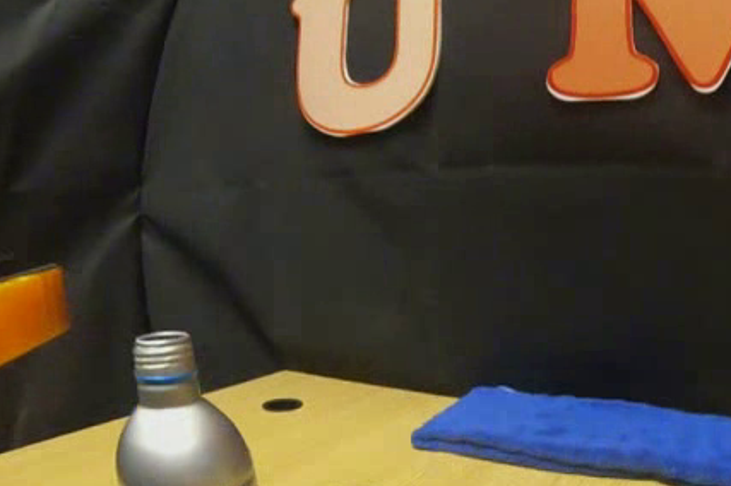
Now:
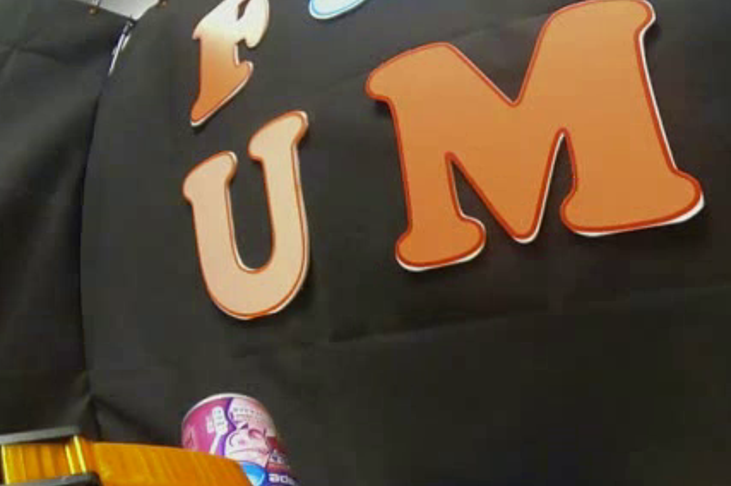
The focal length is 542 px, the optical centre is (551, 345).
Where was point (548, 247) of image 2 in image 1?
[728, 103]
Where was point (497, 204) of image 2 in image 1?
[679, 48]
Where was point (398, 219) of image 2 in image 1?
[556, 46]
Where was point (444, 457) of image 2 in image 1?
[547, 318]
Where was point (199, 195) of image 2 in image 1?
[310, 11]
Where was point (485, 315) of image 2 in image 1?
[639, 164]
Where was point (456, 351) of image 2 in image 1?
[594, 199]
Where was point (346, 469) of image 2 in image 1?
[425, 312]
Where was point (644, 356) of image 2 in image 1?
out of view
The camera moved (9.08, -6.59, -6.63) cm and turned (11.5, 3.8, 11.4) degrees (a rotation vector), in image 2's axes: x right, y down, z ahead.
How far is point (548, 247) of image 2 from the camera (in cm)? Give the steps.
Same point in image 1: (728, 103)
Lens distortion: too large to triangulate
Depth ≈ 54.2 cm
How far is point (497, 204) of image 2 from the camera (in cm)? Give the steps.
Same point in image 1: (679, 48)
Lens distortion: too large to triangulate
Depth ≈ 55.0 cm
